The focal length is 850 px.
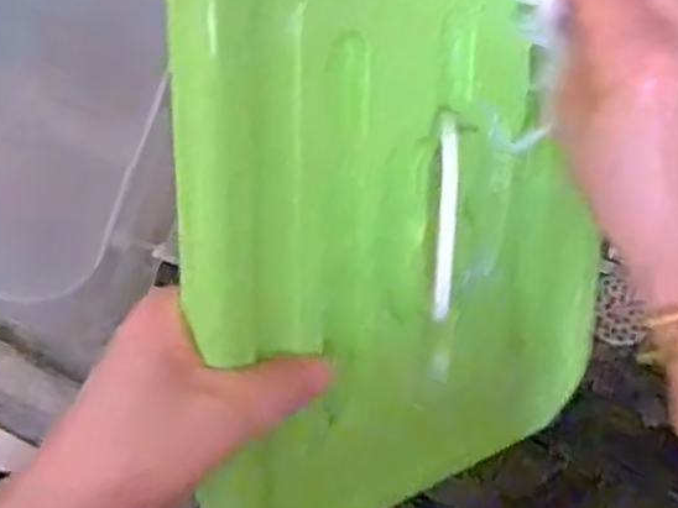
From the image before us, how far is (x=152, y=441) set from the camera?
323 mm

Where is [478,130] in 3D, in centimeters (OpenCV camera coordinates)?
(6.1, -5.4, 36.1)

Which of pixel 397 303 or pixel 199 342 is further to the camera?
pixel 397 303

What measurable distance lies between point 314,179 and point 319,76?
0.133 ft

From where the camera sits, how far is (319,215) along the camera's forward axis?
32.6 cm

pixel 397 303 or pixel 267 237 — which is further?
pixel 397 303

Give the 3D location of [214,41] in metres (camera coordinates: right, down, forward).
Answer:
(-0.039, -0.067, 0.265)

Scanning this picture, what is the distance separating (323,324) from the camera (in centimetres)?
35.6

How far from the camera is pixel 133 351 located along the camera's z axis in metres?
0.33

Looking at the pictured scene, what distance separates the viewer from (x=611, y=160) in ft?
0.99

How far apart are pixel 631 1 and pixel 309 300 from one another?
16.7 cm

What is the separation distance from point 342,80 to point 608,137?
0.10 metres

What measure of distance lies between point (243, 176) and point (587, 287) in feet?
0.77

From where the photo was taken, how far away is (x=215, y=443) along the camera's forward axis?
339mm

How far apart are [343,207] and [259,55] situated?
77 mm

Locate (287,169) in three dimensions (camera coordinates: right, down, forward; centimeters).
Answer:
(-1.8, -3.1, 30.5)

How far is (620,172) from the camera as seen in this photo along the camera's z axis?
30.2 cm

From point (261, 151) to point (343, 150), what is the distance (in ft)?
0.12

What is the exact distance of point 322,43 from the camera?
11.37 inches

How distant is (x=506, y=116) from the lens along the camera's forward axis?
368 millimetres
